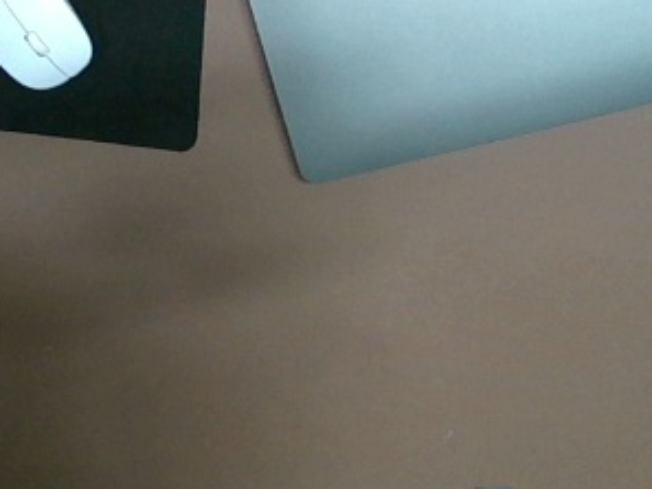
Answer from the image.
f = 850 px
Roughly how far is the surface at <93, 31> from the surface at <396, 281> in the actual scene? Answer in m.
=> approximately 0.245 m
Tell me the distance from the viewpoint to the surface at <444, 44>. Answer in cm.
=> approximately 48.8 cm
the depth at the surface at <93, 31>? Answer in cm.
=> approximately 49.7 cm
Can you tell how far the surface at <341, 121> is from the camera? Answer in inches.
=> approximately 20.0 in
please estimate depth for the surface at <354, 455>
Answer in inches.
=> approximately 23.9 in
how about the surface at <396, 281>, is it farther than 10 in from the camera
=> yes
